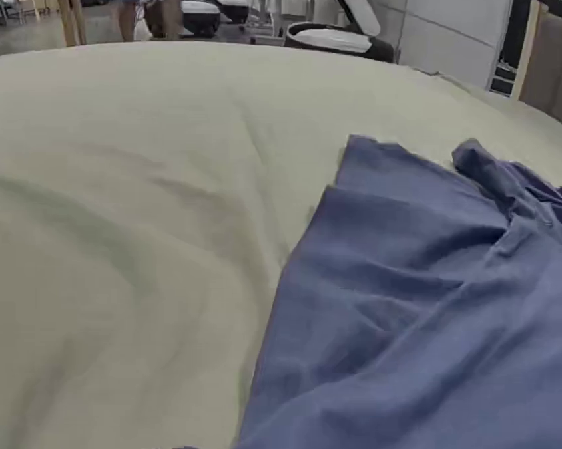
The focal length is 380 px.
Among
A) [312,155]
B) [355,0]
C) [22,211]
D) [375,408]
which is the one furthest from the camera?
[355,0]

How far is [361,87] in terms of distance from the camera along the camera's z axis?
27.91 inches

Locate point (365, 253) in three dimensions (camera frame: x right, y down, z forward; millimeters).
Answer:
(55, 17, 246)

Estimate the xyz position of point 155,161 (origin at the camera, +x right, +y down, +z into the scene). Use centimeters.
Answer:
(-11.3, -6.0, 33.5)

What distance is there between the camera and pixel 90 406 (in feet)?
0.468

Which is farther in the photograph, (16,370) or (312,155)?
(312,155)

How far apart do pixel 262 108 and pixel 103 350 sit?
15.91 inches

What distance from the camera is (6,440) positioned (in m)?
0.116

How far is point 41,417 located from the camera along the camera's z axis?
0.130 m

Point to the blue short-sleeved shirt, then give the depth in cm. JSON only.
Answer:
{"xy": [443, 364], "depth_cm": 20.1}

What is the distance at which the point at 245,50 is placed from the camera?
840 millimetres

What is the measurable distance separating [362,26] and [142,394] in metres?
2.768

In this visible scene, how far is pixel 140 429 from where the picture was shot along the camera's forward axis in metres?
0.141

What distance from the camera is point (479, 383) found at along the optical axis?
0.201 metres

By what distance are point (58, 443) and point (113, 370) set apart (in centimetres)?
4.6

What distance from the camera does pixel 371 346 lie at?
20.5 cm

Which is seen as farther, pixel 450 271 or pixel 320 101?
pixel 320 101

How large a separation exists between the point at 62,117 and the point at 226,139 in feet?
0.697
